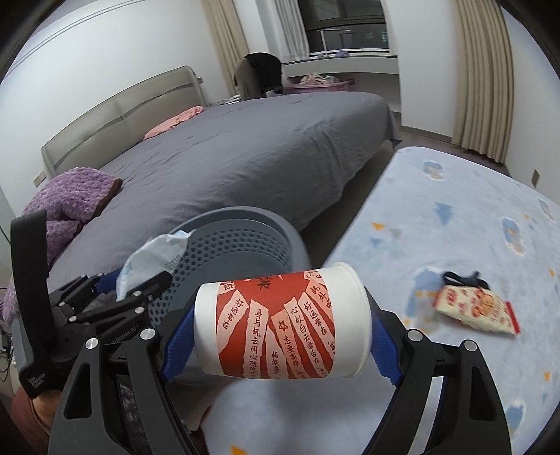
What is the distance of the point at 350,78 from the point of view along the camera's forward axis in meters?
1.948

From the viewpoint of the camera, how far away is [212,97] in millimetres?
2239

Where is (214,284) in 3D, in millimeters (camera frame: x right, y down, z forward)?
(-35, 24, 107)

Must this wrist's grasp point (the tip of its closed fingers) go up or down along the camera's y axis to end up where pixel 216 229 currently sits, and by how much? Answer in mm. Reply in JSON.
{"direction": "up", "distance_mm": 54}

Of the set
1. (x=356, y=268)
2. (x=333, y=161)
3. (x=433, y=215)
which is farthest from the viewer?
(x=333, y=161)

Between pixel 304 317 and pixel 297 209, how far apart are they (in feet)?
1.753

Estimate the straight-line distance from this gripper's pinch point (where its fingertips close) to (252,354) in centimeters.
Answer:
4.8

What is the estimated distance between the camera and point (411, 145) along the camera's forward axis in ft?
4.541

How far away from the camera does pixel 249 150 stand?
512 mm

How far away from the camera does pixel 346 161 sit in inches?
28.86

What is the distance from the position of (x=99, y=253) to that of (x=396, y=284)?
525 millimetres

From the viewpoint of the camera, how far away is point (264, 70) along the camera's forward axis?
155.9cm

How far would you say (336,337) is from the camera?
85mm

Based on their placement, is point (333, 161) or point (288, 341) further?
point (333, 161)

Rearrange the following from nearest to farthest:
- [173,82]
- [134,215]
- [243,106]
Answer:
[134,215] → [243,106] → [173,82]

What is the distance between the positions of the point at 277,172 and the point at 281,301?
0.466 metres

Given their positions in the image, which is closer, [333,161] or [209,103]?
[333,161]

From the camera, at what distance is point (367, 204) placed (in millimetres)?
306

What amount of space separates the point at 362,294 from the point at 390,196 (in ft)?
0.899

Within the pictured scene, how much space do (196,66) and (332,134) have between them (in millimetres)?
2522

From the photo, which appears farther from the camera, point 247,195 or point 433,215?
point 247,195

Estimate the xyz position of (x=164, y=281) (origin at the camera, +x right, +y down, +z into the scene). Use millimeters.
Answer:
(-107, 39, 173)

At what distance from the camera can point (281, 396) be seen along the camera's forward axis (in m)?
0.151

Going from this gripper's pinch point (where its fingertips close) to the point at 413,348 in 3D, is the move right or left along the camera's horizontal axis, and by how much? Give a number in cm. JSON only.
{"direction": "right", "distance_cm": 4.9}

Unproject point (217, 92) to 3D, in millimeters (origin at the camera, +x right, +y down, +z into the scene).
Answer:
(-845, -1928, 2262)

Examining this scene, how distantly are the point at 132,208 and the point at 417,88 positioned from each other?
2.124 metres

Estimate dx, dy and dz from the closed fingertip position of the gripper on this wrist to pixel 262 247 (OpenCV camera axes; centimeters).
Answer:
(-3.2, -2.3, 23.0)
